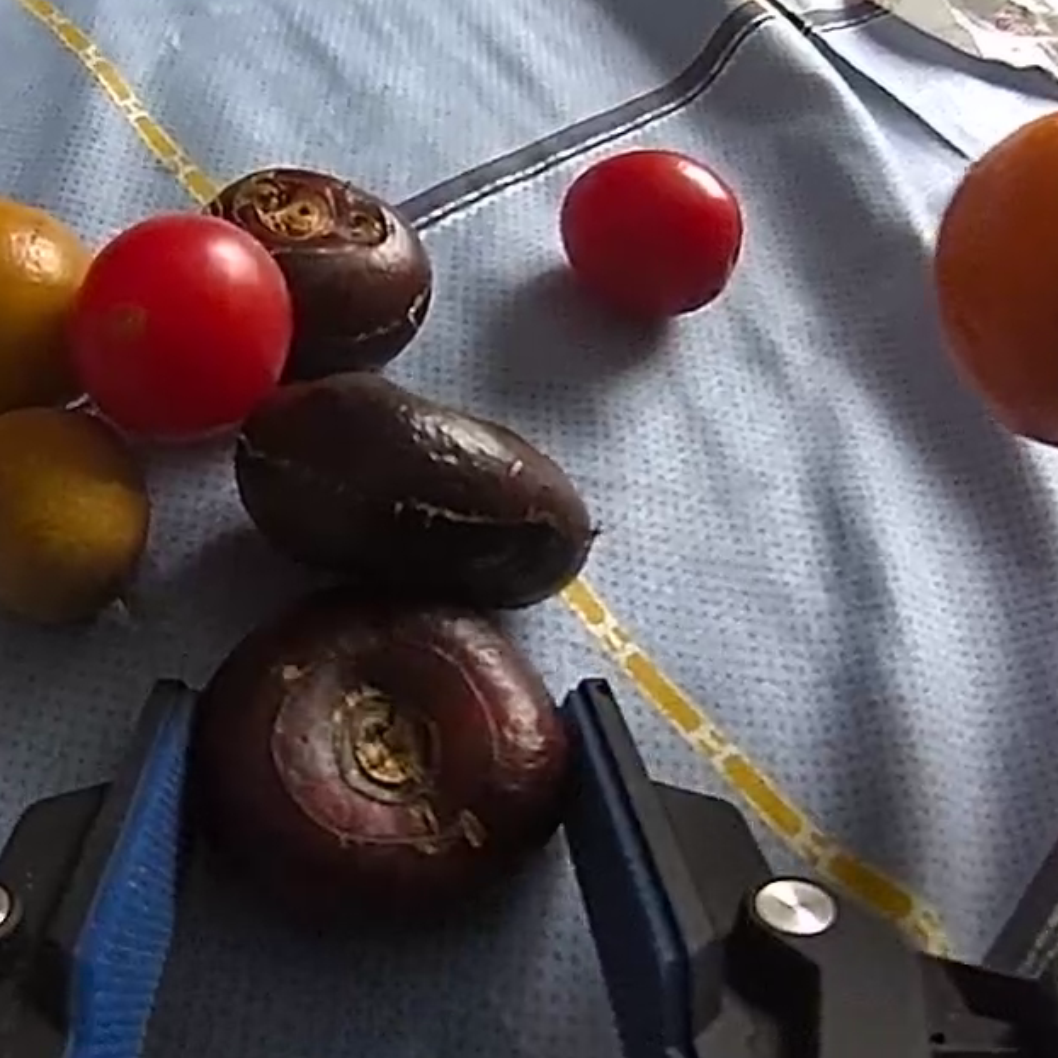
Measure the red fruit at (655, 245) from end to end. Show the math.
True size ≈ 3.0 cm
Endpoints: (637, 152), (669, 316)
Size in pixels = √((669 - 637)² + (316 - 152)²) = 167 px
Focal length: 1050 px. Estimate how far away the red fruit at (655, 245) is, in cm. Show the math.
Distance = focal length × true size / size in pixels = 1050 × 3.0 / 167 = 18.9 cm
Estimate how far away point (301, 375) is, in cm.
16.0
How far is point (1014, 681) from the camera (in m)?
0.139
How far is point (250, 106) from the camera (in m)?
0.214
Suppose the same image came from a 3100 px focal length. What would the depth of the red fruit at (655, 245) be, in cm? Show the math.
Distance = focal length × true size / size in pixels = 3100 × 3.0 / 167 = 55.7 cm
